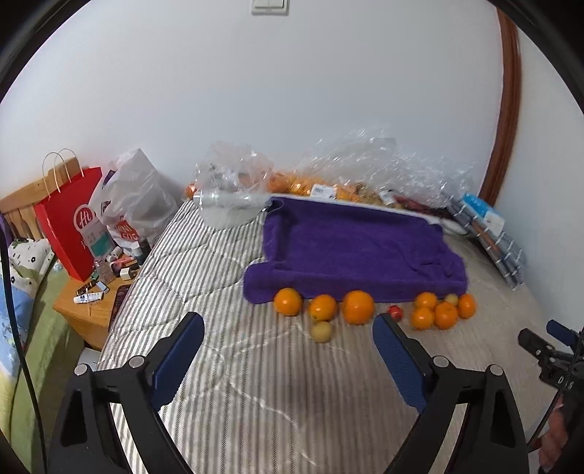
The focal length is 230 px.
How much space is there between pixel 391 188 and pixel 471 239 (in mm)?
284

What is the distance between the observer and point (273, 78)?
419mm

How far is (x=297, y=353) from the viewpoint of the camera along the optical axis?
0.234m

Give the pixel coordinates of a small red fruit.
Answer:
[394, 312]

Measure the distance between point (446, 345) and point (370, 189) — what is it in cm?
38.3

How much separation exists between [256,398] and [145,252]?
47.2 centimetres

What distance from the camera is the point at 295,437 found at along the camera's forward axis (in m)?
0.159

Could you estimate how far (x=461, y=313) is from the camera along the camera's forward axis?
0.269 m

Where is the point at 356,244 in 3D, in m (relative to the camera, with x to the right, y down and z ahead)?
(0.122, -0.015, 0.390)

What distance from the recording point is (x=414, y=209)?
52.5 centimetres

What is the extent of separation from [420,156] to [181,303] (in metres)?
0.632

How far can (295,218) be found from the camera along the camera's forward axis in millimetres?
432

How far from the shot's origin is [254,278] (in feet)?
0.911

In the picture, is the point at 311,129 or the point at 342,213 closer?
the point at 342,213

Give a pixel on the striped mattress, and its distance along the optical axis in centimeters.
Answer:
[255,382], 20.2 centimeters

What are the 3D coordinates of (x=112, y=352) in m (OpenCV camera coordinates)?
(-0.218, 0.124, 0.194)

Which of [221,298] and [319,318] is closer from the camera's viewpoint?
[319,318]

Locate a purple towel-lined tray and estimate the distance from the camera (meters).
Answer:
(350,248), 0.380 meters

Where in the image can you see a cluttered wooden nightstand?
(91,307)

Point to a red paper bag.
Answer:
(69, 226)

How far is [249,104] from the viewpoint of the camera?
1.500 feet

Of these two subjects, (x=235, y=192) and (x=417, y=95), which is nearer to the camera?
(x=235, y=192)
